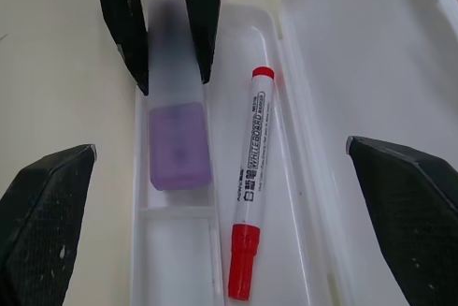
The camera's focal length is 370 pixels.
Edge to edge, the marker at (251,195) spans 12 mm.
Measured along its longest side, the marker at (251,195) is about 127 mm.
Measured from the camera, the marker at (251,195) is 182 mm away.
